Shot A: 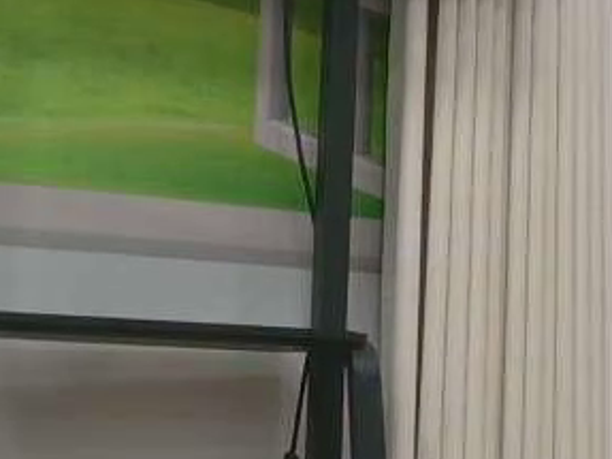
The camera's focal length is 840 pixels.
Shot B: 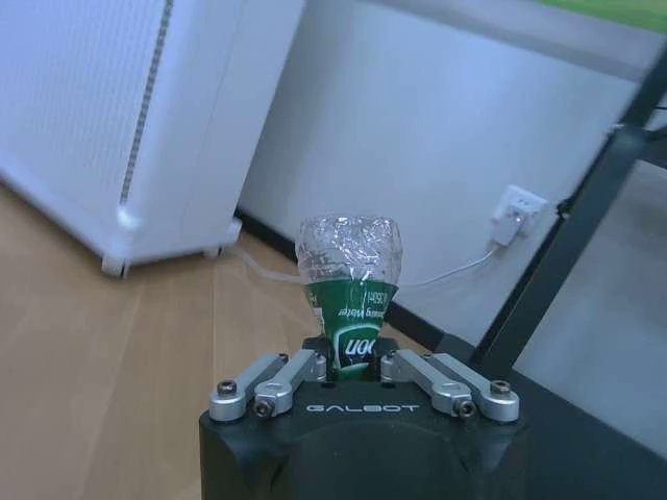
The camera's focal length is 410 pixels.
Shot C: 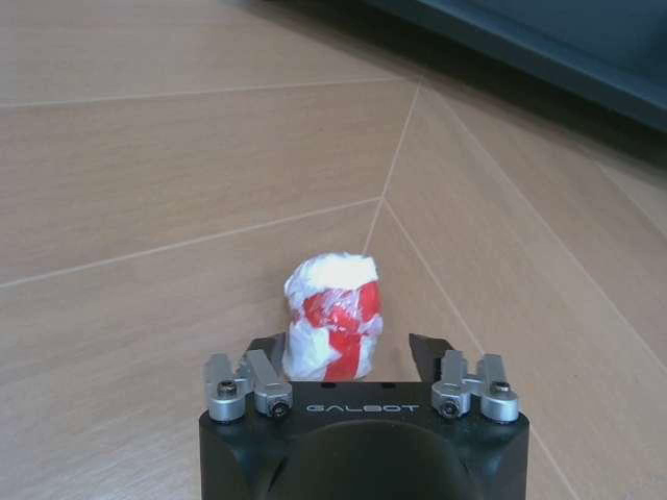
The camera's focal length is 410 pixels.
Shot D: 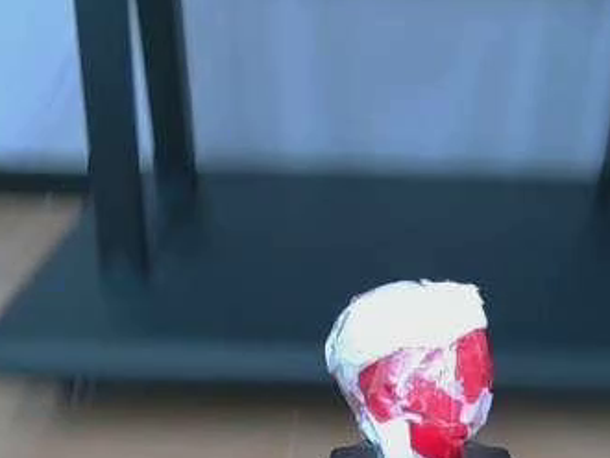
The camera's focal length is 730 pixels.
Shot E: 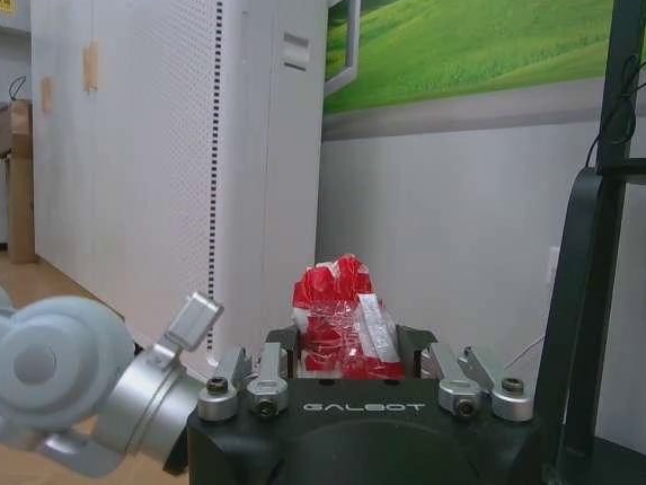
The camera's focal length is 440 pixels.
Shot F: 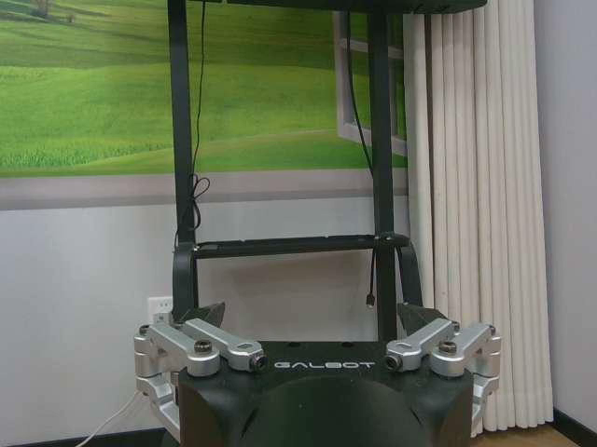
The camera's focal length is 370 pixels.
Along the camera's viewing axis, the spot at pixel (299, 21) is 104 centimetres out.
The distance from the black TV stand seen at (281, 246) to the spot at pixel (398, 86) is 66 centimetres.
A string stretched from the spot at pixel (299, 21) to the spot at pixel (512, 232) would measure 84 centimetres.
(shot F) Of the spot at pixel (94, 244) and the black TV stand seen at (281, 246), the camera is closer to the black TV stand seen at (281, 246).
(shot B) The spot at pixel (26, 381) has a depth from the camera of 51 centimetres.
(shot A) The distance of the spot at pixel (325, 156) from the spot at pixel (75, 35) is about 38 centimetres.
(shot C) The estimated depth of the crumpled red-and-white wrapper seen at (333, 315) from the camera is 19 centimetres.
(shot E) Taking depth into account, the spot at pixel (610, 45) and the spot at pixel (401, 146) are 56 centimetres apart.
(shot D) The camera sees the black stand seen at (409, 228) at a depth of 75 centimetres.
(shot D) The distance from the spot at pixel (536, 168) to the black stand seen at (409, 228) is 27 centimetres.
